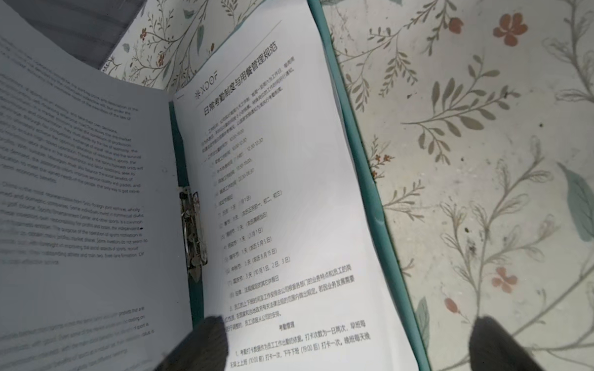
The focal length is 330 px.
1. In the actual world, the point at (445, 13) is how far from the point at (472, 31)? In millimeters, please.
22
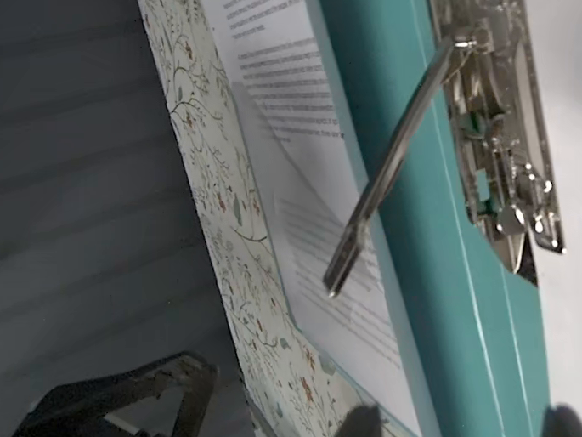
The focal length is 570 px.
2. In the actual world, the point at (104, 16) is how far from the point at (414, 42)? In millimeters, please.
529
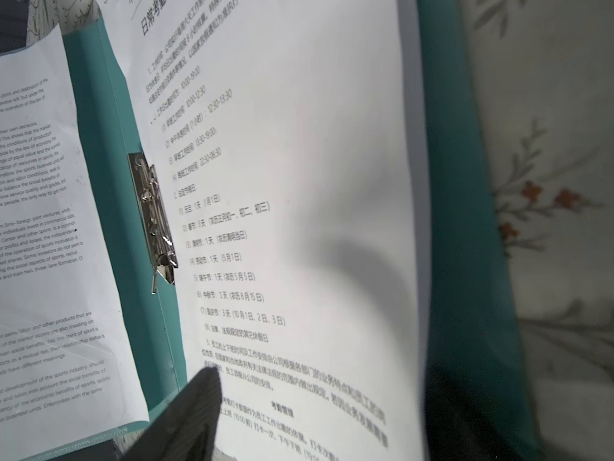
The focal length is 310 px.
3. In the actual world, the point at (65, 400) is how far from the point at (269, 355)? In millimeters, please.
224
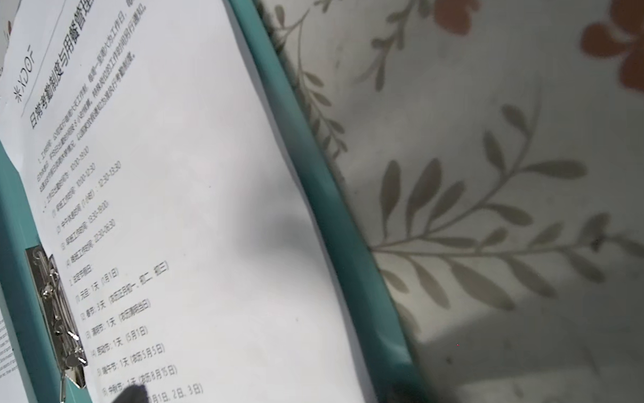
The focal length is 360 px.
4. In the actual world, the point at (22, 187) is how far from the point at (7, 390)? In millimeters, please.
169
